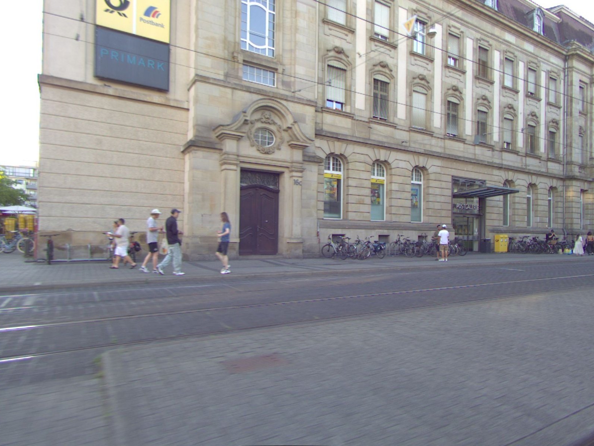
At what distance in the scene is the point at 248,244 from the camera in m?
17.4

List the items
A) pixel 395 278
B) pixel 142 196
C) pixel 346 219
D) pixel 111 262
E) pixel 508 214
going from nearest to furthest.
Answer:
pixel 395 278 → pixel 111 262 → pixel 142 196 → pixel 346 219 → pixel 508 214

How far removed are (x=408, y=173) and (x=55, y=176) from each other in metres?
19.0

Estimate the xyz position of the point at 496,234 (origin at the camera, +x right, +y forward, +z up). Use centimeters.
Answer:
(1466, 2716, -80)

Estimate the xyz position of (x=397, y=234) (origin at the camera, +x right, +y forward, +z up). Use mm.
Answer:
(6069, 22325, -672)

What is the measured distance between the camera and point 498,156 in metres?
28.6

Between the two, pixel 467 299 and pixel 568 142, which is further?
pixel 568 142

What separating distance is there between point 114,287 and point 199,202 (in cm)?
773

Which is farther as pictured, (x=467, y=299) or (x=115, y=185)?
(x=115, y=185)

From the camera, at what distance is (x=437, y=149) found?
81.4 feet

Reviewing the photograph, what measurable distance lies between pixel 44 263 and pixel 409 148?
19909 millimetres

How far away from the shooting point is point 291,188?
1757 cm

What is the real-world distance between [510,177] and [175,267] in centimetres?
2830

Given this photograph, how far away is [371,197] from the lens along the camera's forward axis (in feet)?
74.1

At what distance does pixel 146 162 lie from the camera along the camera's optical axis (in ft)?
52.2

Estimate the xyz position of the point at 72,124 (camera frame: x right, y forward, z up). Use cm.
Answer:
(-900, 1448, 378)

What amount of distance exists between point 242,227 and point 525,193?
26.2 metres

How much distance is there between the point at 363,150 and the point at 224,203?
954 centimetres

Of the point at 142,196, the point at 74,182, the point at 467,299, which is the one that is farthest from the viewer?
the point at 142,196

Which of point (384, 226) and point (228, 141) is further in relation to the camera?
point (384, 226)

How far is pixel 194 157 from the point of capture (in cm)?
1560

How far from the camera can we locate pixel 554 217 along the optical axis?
3303cm

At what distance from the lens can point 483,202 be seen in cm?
2752
